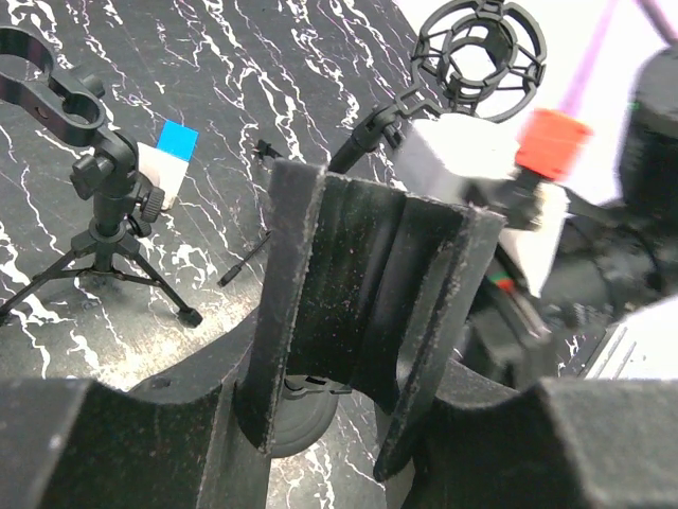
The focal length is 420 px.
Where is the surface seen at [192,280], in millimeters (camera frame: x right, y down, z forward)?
(-133, 22, 398)

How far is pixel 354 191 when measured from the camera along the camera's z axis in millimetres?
75

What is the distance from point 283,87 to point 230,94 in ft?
0.26

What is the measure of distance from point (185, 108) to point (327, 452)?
394mm

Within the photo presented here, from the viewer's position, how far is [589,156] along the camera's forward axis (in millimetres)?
656

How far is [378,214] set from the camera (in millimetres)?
76

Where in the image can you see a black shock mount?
(479, 54)

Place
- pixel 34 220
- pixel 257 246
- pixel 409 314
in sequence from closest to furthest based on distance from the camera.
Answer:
pixel 409 314 → pixel 34 220 → pixel 257 246

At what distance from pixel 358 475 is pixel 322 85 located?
0.49 m

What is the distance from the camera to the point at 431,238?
0.230ft

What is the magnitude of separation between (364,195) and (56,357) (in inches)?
13.59

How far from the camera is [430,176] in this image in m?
0.15

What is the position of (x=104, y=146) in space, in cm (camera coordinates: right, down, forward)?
(-10.7, -5.2, 19.4)

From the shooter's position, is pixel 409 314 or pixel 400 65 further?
pixel 400 65

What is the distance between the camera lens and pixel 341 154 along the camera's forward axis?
0.35 metres

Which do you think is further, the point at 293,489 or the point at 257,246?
the point at 257,246

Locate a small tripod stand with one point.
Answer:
(107, 223)

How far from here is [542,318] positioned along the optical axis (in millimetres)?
190

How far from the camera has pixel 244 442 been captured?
82mm
